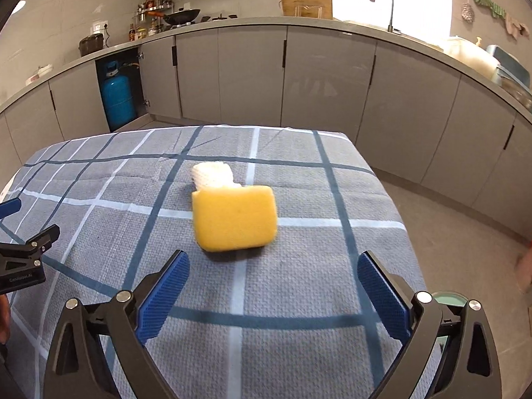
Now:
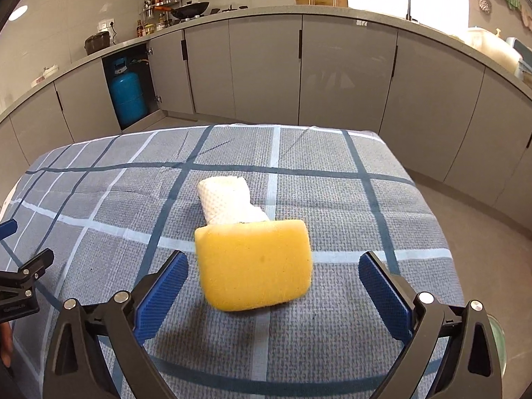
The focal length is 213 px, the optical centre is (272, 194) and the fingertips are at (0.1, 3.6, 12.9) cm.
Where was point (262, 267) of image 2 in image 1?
[239, 217]
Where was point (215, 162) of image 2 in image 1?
[205, 154]
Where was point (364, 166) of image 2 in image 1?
[328, 158]
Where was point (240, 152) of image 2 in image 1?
[225, 146]
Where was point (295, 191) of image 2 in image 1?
[268, 175]
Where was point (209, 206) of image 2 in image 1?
[201, 184]
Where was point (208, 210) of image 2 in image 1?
[199, 186]
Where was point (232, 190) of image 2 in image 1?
[219, 172]
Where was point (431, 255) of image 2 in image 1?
[383, 225]
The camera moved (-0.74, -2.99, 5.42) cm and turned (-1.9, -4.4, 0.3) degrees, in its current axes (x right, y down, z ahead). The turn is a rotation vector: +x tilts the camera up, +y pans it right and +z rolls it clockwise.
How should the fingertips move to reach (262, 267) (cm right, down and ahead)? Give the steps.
Same point in image 1: (239, 217)
Lens distortion: small
With the camera's turn undone = (239, 217) rotated by (1.9, 4.4, -0.3) degrees = (256, 210)
Disparity in y = 210 - 267 = -57 px
Pixels from centre = 210 - 194 = 16 px
Depth = (focal length · move down - pixels from centre · move ahead) / disparity = (213 · (-2.99) - 16 · 5.42) / (-57) = (-636.87 - 86.72) / (-57) = -723.59 / (-57) = 12.7 cm
Right of the camera ≈ -0.6 cm
Down from the camera ≈ 4.6 cm
Offset = (right, down, depth) - fingertips = (-0.6, 4.6, 12.7) - (0.1, 3.6, 12.9) = (-0.7, 1.0, -0.2) cm
Between the fingers? yes
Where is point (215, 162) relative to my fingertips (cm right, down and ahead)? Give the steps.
Same point in image 1: (205, 154)
Lens distortion: too large to triangulate
Depth ≈ 25.3 cm
Right of the camera ≈ -7.0 cm
Down from the camera ≈ -3.9 cm
Offset = (right, down, depth) - fingertips = (-7.0, -3.9, 25.3) - (0.1, 3.6, 12.9) = (-7.1, -7.5, 12.4) cm
Between the fingers? no
